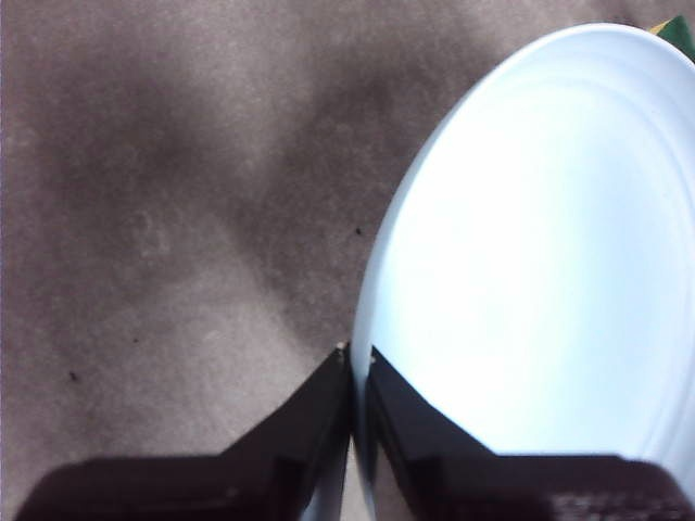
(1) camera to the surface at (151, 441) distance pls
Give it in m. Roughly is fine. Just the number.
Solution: 0.22
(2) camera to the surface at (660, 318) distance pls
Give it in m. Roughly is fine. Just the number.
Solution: 0.21
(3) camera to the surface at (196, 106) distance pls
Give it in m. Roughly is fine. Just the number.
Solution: 0.24
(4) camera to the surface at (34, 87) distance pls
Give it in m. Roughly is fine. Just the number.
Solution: 0.22
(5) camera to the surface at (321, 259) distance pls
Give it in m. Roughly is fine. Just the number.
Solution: 0.24
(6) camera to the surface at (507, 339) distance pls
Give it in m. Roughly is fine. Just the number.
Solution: 0.18
